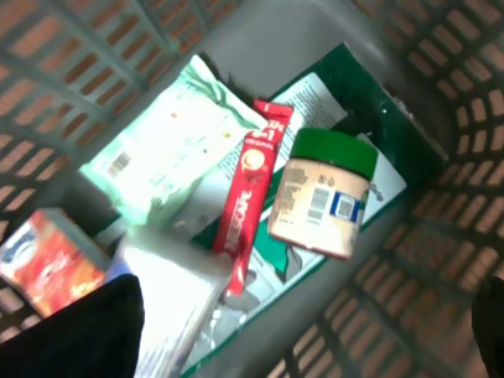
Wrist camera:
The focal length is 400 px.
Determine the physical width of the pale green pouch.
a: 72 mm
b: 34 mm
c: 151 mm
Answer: a: 72 mm
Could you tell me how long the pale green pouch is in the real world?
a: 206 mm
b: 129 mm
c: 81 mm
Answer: b: 129 mm
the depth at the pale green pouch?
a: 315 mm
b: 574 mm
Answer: a: 315 mm
